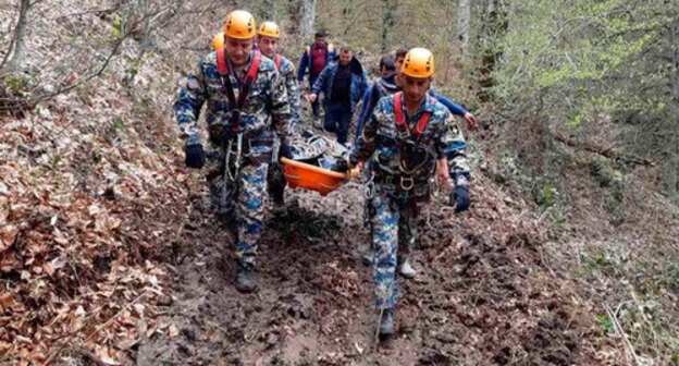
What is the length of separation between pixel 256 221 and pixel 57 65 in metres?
3.86

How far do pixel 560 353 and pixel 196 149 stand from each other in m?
3.51

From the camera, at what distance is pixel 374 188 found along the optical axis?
4988 mm

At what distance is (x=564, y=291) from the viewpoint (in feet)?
18.8

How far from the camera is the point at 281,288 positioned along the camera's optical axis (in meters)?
5.41

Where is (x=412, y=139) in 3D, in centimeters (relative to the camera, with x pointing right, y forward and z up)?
(61, 474, 36)

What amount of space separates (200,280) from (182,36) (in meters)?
8.94

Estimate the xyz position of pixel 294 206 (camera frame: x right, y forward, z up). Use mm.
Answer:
(-532, 6746, -276)

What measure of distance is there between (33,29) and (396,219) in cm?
645

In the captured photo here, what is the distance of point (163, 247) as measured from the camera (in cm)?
539

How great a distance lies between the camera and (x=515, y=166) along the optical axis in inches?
417

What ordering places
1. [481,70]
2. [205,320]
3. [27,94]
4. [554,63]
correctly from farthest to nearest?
[481,70] → [554,63] → [27,94] → [205,320]

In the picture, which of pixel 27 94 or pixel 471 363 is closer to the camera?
pixel 471 363

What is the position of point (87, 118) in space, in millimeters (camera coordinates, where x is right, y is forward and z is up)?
(-2955, 6715, 760)

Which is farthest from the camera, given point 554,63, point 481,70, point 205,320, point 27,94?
point 481,70

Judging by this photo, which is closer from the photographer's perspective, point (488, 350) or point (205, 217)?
point (488, 350)

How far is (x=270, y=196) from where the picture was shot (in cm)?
708

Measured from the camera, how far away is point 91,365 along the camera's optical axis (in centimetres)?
392

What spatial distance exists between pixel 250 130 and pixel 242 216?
0.78 m

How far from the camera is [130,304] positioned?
179 inches

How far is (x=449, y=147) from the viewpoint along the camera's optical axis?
4746 millimetres

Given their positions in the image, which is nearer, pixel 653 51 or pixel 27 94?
pixel 27 94

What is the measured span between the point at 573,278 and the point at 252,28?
4282mm
